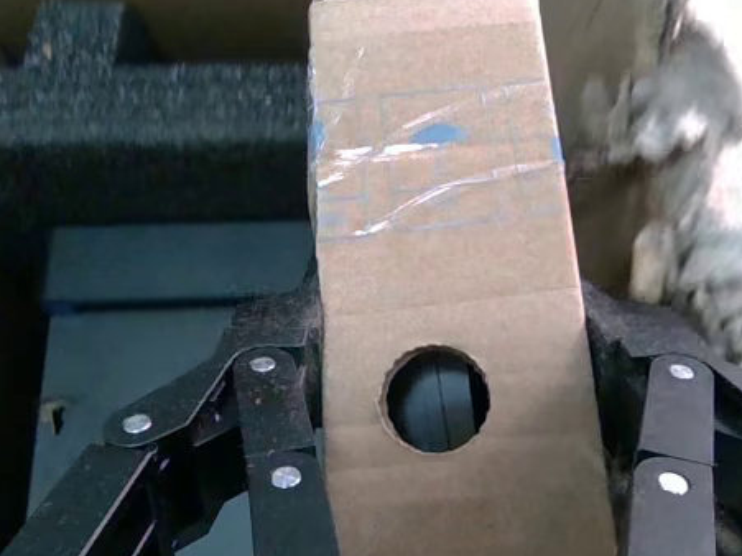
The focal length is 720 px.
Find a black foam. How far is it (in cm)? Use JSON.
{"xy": [84, 142], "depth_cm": 29.2}
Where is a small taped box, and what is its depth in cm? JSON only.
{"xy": [443, 291], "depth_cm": 13.6}
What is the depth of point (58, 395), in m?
0.353
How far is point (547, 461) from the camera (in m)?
0.128
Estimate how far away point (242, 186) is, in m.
0.327
